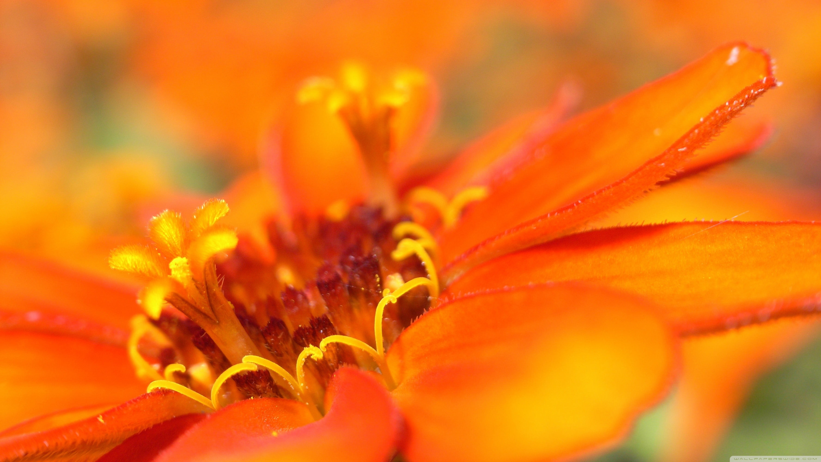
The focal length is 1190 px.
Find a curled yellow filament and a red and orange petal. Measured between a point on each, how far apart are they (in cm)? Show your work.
Curled yellow filament: pixel (364, 348), depth ≈ 4.4 cm
Red and orange petal: pixel (607, 157), depth ≈ 4.8 cm
Offset in the image plane ≈ 1.2 cm
Depth offset = 4.8 - 4.4 = 0.4 cm
Distance = sqrt(offset in the image plane^2 + depth offset^2) = sqrt(1.2^2 + 0.4^2) = 1.3 cm
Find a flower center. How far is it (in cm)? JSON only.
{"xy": [289, 311], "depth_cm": 5.0}
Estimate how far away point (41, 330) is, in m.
0.05
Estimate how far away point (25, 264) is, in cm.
5.4
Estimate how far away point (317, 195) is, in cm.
6.1
